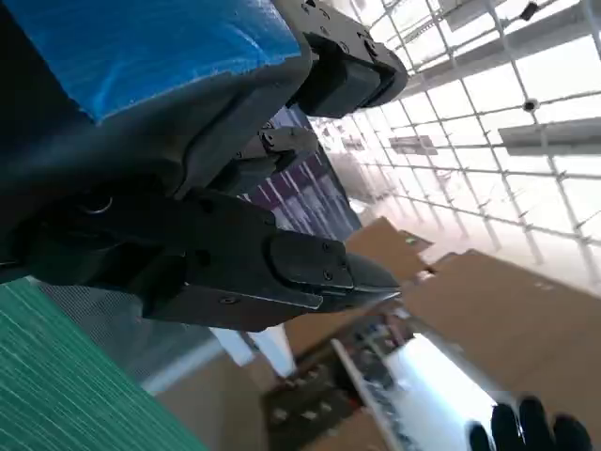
Tell which is farther away: the surface at [377, 435] or the surface at [315, 180]. Format: JSON
Answer:
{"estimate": "surface at [377, 435]"}
Which one's nearer, the surface at [66, 400] or the surface at [275, 356]? Format: JSON
Answer:
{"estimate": "surface at [66, 400]"}
